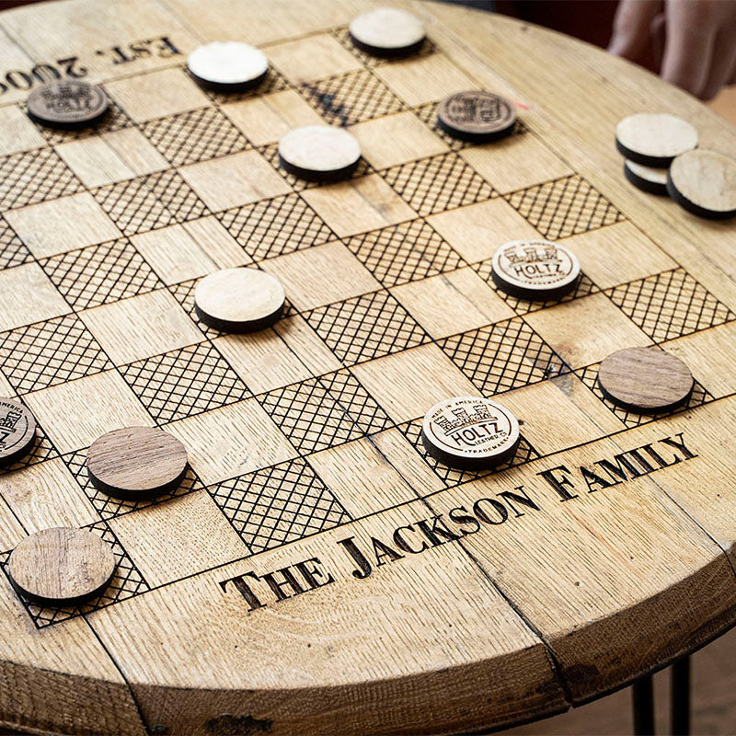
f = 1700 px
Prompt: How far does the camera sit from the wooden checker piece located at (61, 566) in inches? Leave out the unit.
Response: 24.1

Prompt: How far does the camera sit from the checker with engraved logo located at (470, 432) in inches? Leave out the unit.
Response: 26.2

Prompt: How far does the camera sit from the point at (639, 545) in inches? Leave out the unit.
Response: 24.9

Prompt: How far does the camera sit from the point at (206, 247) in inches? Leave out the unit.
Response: 30.0

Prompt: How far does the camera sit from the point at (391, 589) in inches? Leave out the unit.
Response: 24.3

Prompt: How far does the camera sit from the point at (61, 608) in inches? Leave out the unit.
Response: 23.8

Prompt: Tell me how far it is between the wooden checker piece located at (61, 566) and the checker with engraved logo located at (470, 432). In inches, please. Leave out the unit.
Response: 6.5

